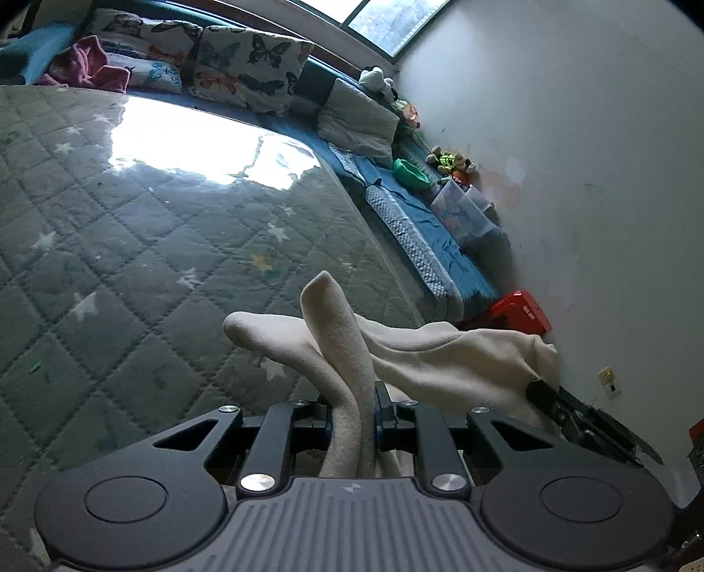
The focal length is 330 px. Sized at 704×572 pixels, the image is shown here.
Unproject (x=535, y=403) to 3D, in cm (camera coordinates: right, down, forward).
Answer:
(14.5, 7.6, 22.6)

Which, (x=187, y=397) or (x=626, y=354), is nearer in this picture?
(x=187, y=397)

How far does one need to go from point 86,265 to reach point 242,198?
0.666 feet

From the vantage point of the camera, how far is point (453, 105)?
2091 millimetres

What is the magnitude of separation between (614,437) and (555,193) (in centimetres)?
194.1

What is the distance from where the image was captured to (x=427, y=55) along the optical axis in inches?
86.58

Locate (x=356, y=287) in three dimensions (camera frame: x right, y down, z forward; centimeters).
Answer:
(0.2, -2.3, 37.3)

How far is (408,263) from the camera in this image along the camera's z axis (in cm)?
151.1

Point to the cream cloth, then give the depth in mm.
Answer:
(445, 352), 233 mm

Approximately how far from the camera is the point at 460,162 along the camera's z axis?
197.7 centimetres

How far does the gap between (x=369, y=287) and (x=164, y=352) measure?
0.840ft

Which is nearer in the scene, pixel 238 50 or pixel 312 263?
pixel 312 263

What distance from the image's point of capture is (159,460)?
2.40 inches

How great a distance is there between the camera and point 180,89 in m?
1.089

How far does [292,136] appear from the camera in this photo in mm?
1493

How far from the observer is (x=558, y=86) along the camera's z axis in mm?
1484

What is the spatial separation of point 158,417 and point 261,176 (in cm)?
34.0
